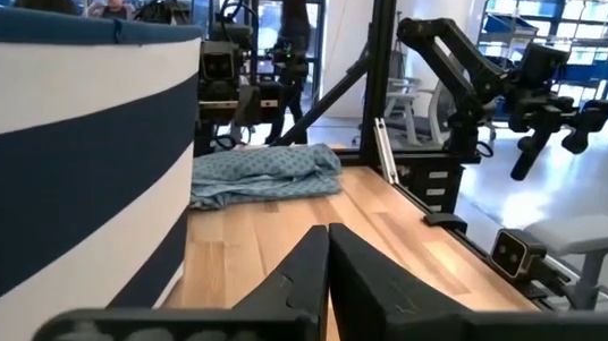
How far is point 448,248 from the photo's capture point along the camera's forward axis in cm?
49.4

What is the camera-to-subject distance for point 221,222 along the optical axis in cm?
53.2

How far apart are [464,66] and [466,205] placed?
7.202 ft

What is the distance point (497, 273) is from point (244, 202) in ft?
1.230

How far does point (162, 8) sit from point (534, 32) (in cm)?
424.0

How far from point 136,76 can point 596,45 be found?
4.841 meters

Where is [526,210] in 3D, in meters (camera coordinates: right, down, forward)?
(1.642, 0.294, 2.716)

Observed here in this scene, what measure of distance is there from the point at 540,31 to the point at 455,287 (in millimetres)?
4449

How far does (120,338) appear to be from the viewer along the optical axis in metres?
0.034

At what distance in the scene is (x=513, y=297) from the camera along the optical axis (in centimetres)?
39.9

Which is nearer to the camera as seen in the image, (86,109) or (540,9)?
(86,109)

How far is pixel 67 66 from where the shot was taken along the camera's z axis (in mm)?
143

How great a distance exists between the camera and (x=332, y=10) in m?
4.054

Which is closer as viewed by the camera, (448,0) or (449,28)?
(449,28)

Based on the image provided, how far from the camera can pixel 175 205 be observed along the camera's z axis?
33.1 cm

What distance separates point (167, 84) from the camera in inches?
10.02

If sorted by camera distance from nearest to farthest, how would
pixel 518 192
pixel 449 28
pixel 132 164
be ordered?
pixel 132 164 < pixel 449 28 < pixel 518 192

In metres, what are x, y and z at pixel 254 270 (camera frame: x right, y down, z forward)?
(-0.058, 0.116, 0.424)

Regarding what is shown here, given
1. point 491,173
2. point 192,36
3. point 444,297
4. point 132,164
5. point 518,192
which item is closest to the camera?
point 444,297

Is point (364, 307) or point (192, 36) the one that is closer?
point (364, 307)

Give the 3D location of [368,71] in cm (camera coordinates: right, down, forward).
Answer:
(13.0, -20.1, 75.6)

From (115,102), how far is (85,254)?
81 millimetres

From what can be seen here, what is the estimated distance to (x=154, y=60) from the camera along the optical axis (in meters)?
0.224
